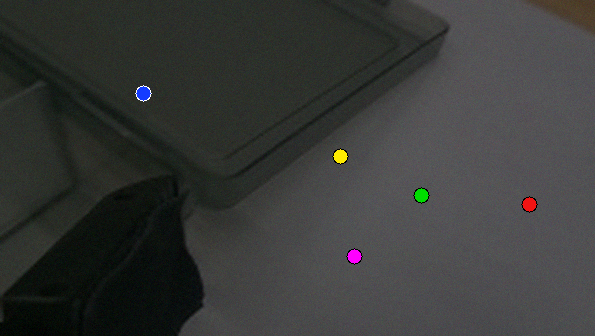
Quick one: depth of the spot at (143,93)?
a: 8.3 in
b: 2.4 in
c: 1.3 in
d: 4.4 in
a
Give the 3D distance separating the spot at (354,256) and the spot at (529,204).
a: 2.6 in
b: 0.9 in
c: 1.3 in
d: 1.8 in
a
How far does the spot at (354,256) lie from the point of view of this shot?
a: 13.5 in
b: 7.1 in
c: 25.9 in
b
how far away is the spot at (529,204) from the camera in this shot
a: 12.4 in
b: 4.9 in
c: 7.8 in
c
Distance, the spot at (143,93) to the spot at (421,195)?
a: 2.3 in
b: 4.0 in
b
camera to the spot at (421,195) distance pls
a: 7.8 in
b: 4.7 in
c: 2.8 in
a
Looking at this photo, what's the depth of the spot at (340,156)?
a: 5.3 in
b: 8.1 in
b
